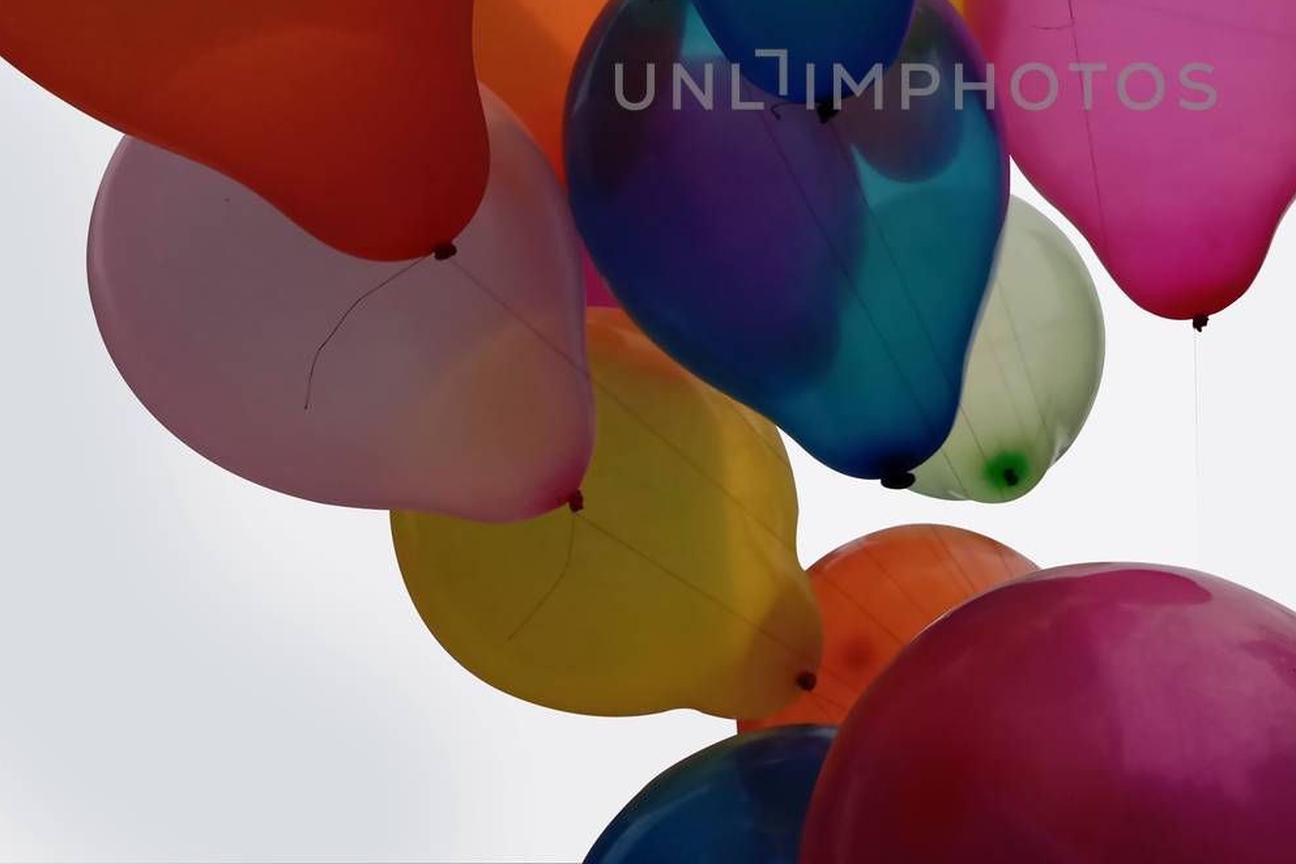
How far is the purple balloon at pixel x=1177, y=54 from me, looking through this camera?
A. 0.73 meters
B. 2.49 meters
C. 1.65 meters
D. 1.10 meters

C.

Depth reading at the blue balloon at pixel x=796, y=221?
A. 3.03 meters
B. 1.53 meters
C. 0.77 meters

B.

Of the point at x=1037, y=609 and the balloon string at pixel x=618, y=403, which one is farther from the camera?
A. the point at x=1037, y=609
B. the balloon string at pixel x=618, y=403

B.

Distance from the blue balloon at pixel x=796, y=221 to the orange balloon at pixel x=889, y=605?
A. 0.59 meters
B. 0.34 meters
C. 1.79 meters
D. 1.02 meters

B.

